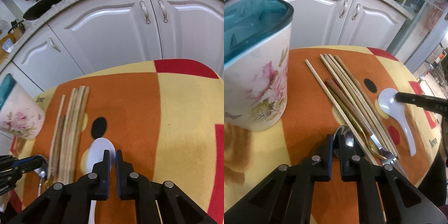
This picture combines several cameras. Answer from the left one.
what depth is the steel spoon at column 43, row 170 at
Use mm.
153 mm

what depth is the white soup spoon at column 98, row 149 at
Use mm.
145 mm

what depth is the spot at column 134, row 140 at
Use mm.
138 mm

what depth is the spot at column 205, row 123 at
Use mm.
110 mm

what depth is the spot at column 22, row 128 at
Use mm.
179 mm

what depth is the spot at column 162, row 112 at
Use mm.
143 mm

